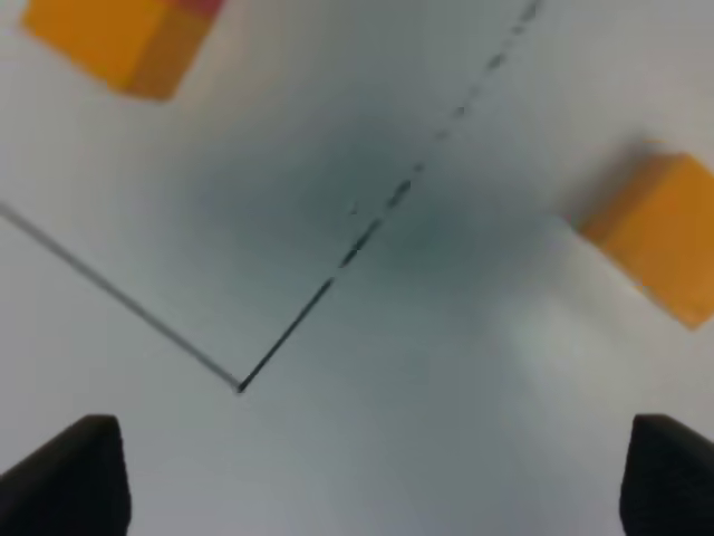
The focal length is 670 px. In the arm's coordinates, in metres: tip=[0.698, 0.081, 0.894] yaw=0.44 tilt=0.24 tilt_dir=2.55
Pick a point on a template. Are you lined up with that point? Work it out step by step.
Template: pixel (117, 34)
Going straight down, the gripper lands at: (416, 279)
Error right in the picture ≈ -0.100 m
Error up in the picture ≈ 0.088 m
Picture right, in the arm's axes = (cos(yaw), sin(yaw)) = (cos(0.44), sin(0.44)) = (0.905, 0.426)
Picture up, in the arm's axes = (-sin(yaw), cos(yaw)) = (-0.426, 0.905)
Move = error right × picture right + error up × picture up = -0.100 × (0.905, 0.426) + 0.088 × (-0.426, 0.905) = (-0.128, 0.037) m
Target = tip + move = (0.698, 0.081) + (-0.128, 0.037) = (0.570, 0.118) m
Distance to move = √((-0.128)² + 0.037²) = 0.133 m
Lined up (within 0.02 m)? 0.133 ≥ 0.02, so no
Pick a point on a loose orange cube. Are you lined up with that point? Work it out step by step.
Loose orange cube: pixel (658, 235)
Going straight down, the gripper lands at: (416, 279)
Error right in the picture ≈ 0.081 m
Error up in the picture ≈ 0.019 m
Picture right, in the arm's axes = (cos(yaw), sin(yaw)) = (cos(0.44), sin(0.44)) = (0.905, 0.426)
Picture up, in the arm's axes = (-sin(yaw), cos(yaw)) = (-0.426, 0.905)
Move = error right × picture right + error up × picture up = 0.081 × (0.905, 0.426) + 0.019 × (-0.426, 0.905) = (0.065, 0.052) m
Target = tip + move = (0.698, 0.081) + (0.065, 0.052) = (0.763, 0.133) m
Distance to move = √(0.065² + 0.052²) = 0.083 m
Lined up (within 0.02 m)? 0.083 ≥ 0.02, so no
